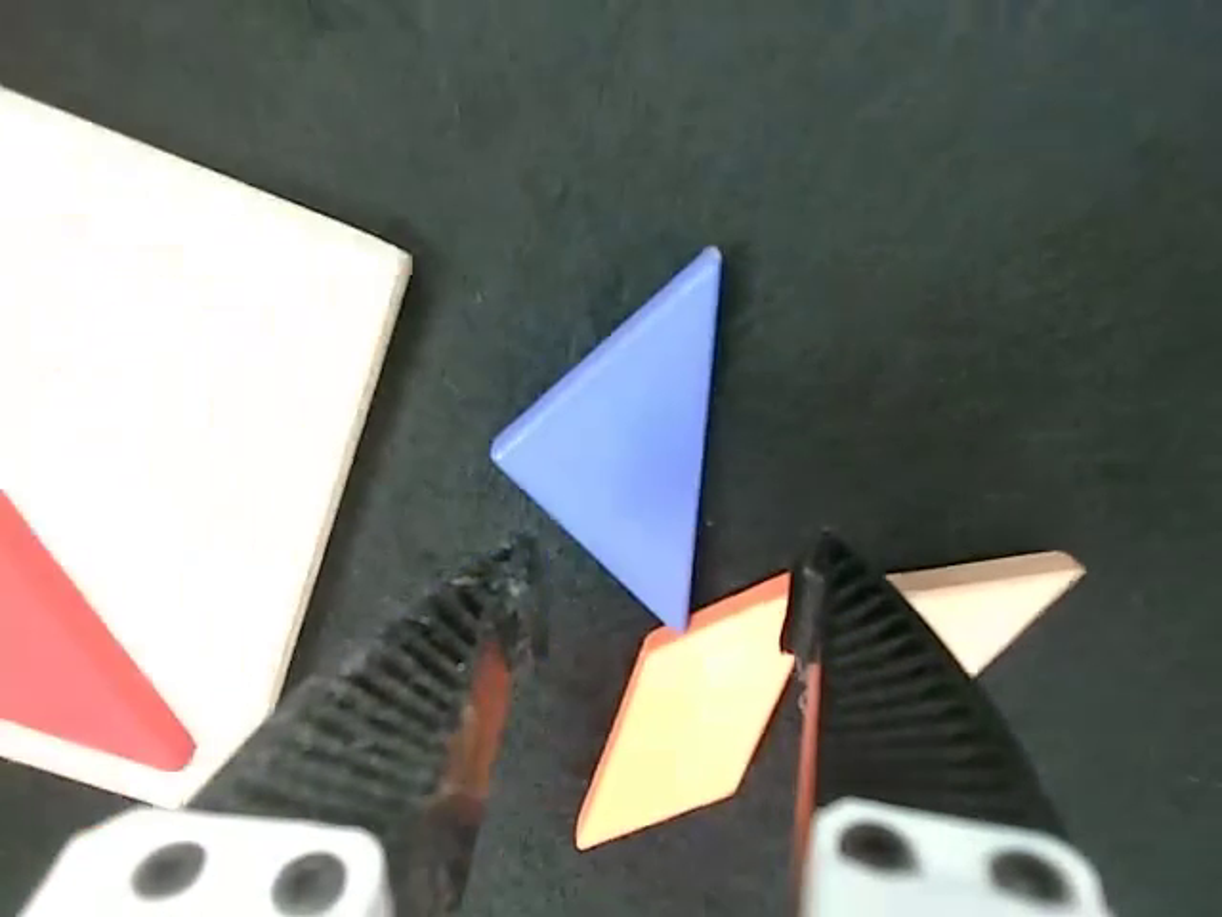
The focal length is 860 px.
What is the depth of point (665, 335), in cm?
13.6
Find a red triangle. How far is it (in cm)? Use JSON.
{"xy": [73, 686], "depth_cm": 16.6}
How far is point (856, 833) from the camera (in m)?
0.077
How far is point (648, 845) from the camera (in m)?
0.184
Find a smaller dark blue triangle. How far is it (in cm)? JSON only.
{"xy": [608, 449], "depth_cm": 14.4}
